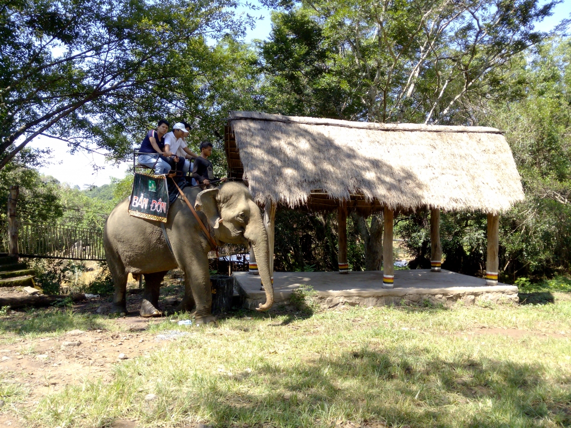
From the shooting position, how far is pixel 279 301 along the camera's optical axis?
7.64m

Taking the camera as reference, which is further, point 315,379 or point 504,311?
point 504,311

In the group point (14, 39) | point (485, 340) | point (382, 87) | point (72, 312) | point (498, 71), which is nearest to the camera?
point (485, 340)

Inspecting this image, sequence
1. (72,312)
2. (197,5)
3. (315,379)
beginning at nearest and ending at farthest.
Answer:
1. (315,379)
2. (72,312)
3. (197,5)

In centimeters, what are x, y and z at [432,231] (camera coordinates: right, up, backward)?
(384, -45, -1101)

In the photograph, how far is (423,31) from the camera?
13.1 meters

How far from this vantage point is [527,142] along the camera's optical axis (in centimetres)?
1267

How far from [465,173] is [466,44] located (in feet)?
23.9

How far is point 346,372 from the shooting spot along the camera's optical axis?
174 inches

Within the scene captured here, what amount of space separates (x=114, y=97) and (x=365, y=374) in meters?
9.55

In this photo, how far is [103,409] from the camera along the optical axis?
11.3 ft

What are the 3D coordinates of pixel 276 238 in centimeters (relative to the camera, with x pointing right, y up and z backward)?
(-31, -82, -1416)

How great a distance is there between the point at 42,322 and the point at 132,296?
3.35 m

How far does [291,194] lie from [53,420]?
4.99m

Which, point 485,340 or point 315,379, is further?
point 485,340

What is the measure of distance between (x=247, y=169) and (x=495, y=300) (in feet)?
18.4

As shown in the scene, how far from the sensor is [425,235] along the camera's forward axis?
1439cm

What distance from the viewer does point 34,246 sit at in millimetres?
10875

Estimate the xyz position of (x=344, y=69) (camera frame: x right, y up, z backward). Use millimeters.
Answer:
(1797, 4369, -12758)

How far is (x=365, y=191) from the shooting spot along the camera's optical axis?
7.82 meters

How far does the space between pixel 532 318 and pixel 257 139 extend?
5842mm

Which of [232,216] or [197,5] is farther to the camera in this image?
[197,5]

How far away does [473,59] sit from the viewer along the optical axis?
14492 millimetres
